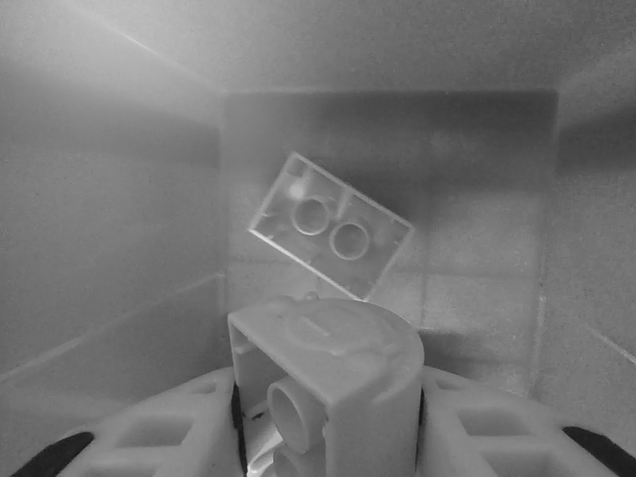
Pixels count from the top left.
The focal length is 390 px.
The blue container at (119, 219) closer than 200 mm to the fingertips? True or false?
True.
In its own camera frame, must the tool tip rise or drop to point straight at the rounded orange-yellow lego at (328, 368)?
Up.
